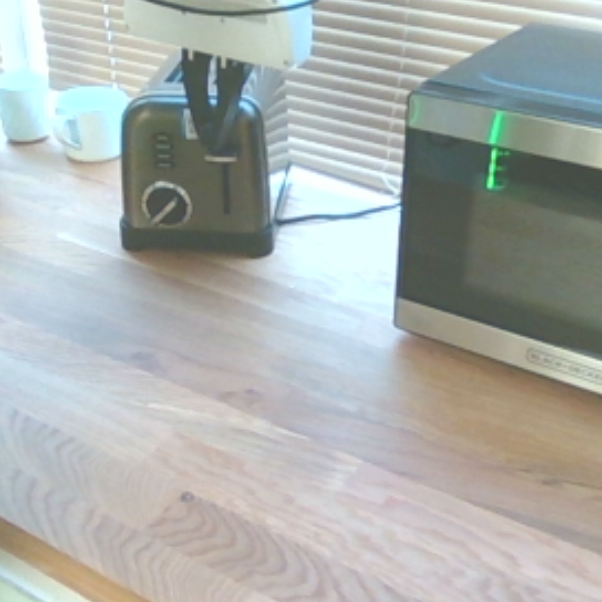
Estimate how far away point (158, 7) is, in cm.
83.9
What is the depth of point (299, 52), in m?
0.78
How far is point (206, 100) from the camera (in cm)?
87.5
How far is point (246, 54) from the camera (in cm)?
80.8
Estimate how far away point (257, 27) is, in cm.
79.0
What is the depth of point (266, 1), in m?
0.77
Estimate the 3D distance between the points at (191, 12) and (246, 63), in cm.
6.9
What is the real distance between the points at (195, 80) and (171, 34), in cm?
4.9
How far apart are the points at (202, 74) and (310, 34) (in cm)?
12.4
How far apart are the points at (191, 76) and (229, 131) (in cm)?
6.5
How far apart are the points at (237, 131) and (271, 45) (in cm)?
11.5
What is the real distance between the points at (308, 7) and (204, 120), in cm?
16.6
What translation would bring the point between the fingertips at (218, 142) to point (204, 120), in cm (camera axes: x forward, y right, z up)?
-1.1, -1.2, 2.0
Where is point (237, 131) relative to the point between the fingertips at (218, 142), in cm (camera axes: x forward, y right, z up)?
-1.3, 2.1, 0.9
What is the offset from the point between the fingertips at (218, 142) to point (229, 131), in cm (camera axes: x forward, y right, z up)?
-2.7, 1.4, 0.6
